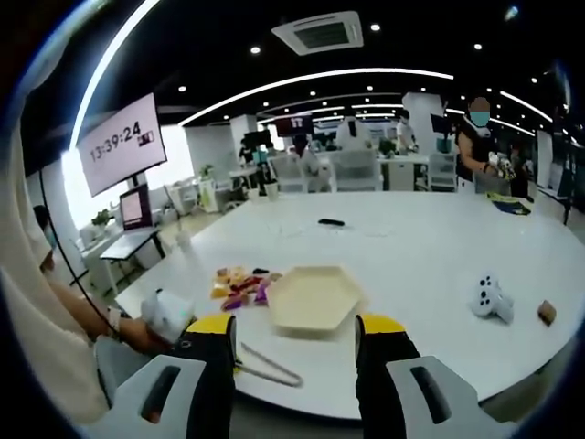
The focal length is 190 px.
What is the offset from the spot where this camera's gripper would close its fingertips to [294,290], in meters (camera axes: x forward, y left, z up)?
(0.336, 0.014, -0.102)

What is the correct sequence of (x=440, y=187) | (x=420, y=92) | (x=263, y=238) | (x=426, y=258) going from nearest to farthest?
(x=426, y=258), (x=263, y=238), (x=440, y=187), (x=420, y=92)

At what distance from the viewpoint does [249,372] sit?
0.27 metres

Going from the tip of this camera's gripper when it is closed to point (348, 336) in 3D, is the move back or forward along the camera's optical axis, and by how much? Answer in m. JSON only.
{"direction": "forward", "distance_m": 0.194}

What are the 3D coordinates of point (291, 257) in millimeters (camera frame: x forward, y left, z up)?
(614, 15, -97)

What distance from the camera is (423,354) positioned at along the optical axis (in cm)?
23.4

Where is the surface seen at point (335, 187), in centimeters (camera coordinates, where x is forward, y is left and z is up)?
(187.8, -39.0, 39.7)

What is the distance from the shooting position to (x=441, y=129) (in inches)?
100.76

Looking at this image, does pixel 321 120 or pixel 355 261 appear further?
pixel 321 120

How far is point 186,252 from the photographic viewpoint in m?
0.76

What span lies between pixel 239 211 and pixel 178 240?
484mm

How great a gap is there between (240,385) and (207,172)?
4.20 m

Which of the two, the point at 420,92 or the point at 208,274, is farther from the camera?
the point at 420,92

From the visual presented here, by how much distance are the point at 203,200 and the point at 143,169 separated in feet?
11.87

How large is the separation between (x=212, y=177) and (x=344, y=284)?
13.157 ft

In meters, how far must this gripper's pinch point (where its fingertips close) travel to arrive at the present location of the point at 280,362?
0.25

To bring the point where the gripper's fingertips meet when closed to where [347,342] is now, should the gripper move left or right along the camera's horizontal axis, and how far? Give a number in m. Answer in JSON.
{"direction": "right", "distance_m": 0.086}

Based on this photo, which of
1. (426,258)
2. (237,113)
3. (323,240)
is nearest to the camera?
(426,258)

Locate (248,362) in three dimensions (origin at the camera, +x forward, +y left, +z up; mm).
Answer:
(291, 89, -255)

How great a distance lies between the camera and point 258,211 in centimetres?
111.5

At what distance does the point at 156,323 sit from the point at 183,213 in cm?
485.0

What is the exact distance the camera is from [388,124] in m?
4.73

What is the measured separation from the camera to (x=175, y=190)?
13.391 feet

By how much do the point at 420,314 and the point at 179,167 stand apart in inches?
227.97

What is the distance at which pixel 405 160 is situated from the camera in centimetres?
247.9

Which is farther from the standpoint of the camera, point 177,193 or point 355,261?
point 177,193

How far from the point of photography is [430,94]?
11.192 feet
